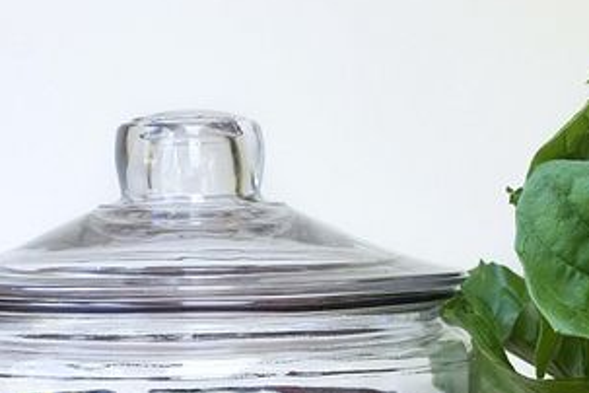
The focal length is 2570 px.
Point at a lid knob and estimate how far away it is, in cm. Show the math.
Pixel: (189, 156)
Endpoints: (117, 158), (263, 154)
Span in the image = sqrt((263 - 117)^2 + (158 - 154)^2) = 146 px
Physical span ≈ 4.9 cm
Depth = focal length * physical span / span in the image = 2570 * 4.9 / 146 = 86.3 cm
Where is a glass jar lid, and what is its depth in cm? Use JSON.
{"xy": [193, 240], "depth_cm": 83.0}
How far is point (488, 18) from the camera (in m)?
0.99
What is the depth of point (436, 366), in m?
0.85
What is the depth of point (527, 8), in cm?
98.7
